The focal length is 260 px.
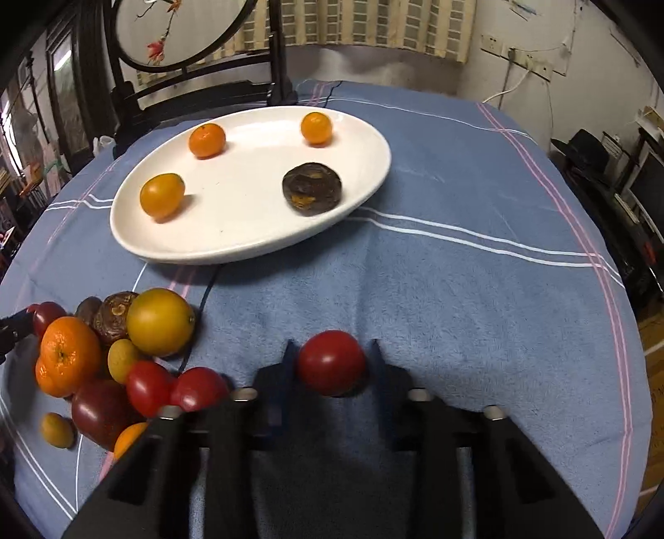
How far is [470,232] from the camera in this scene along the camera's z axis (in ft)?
0.583

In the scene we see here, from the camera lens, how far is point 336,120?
0.242 m

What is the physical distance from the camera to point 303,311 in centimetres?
14.1

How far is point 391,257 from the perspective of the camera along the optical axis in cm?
16.3

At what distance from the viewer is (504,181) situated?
22.4 cm

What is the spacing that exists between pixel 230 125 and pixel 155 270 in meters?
0.214

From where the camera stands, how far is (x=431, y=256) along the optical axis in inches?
6.45

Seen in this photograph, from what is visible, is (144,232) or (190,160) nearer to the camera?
(144,232)

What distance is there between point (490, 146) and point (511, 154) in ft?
0.111

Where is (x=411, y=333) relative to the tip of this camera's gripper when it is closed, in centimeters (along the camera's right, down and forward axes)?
(4.1, -0.8, 0.3)

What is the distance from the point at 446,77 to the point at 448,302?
104.1cm

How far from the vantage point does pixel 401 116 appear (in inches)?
12.79

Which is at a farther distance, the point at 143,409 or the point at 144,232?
the point at 144,232

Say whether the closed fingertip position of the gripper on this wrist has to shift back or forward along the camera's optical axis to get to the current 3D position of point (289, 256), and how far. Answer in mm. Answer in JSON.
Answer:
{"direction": "forward", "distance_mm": 34}

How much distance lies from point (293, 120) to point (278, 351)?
26.6 centimetres

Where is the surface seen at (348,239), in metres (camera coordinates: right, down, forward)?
(0.010, -0.029, 0.172)

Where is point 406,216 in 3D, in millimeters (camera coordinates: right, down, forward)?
(57, -51, 187)

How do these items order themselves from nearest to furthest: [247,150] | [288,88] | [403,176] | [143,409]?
[143,409] < [403,176] < [247,150] < [288,88]

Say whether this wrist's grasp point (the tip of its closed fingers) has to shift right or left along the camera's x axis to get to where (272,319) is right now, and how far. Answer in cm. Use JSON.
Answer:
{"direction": "left", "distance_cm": 3.5}

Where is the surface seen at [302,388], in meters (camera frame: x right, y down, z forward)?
(-0.015, 0.052, 0.116)

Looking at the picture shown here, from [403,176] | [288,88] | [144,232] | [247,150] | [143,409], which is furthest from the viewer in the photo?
[288,88]

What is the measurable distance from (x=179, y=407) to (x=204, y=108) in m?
0.461

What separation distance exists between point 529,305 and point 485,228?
75 millimetres

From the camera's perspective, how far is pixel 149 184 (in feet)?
0.515

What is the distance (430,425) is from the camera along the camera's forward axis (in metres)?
0.063

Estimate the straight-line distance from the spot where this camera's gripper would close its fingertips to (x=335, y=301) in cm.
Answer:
3.0
